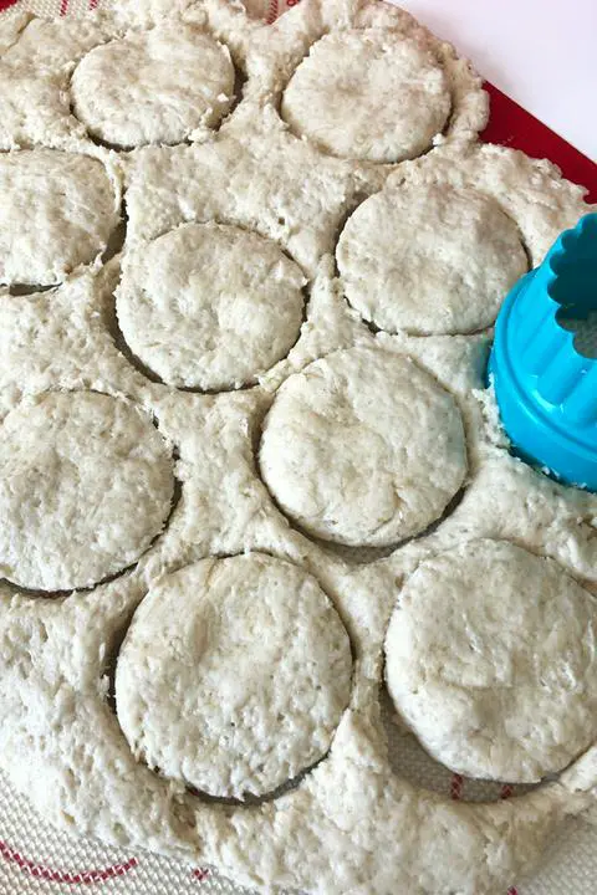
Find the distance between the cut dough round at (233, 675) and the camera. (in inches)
13.3 in

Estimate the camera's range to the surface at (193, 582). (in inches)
13.7 in

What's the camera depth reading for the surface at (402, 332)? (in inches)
15.2 in

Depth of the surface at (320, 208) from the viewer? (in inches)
16.0 in

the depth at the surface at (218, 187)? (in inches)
16.0 in

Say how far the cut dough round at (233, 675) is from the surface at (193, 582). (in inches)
1.1 in

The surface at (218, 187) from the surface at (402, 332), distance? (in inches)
3.0 in

